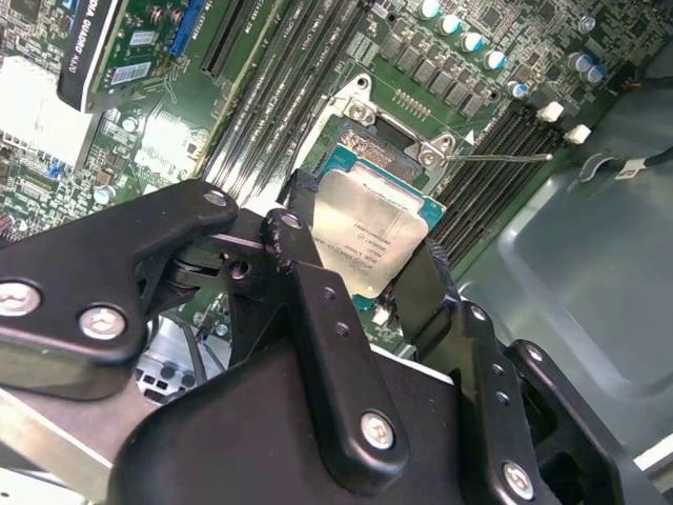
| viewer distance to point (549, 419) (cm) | 10 |
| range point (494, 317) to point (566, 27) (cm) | 15 |
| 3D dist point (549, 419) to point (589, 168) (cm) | 16 |
